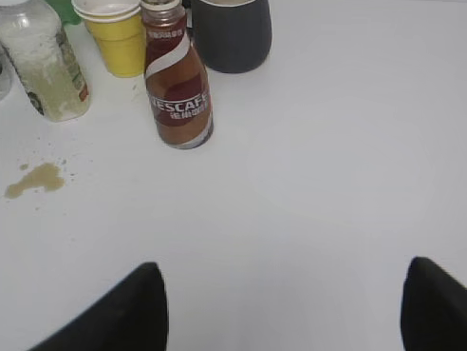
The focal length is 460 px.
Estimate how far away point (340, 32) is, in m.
0.589
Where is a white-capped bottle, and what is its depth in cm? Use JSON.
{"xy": [28, 26], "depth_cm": 40.1}
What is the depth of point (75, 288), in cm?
36.8
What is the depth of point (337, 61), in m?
0.553
